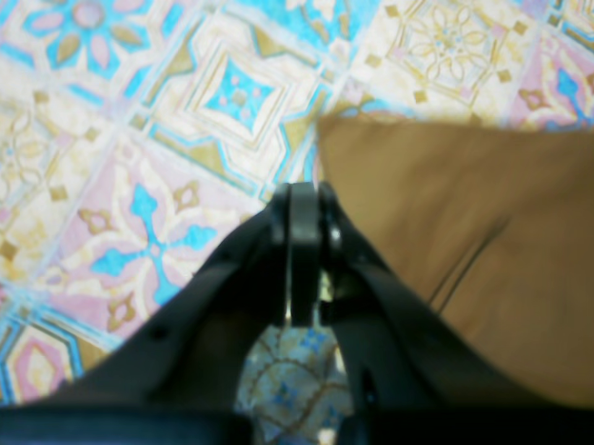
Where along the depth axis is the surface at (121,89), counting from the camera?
approximately 17.5cm
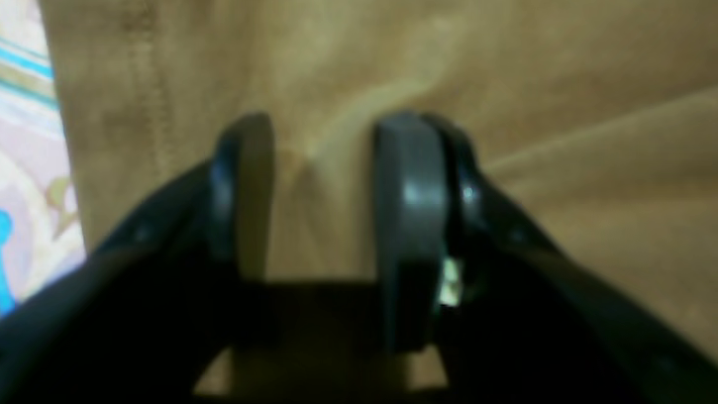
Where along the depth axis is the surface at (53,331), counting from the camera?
approximately 6.1cm
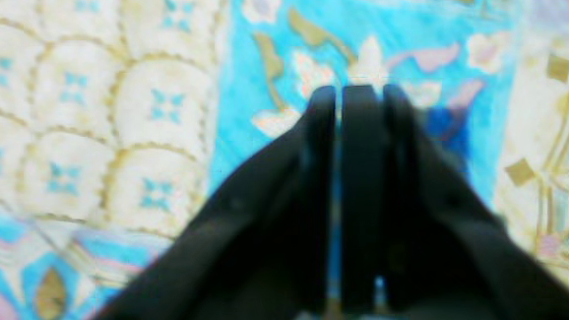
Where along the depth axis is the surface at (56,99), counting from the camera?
approximately 17.8cm
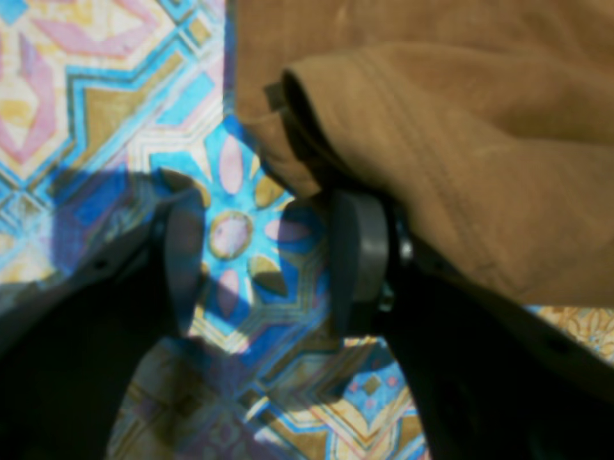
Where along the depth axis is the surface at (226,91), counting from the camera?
approximately 10.7cm
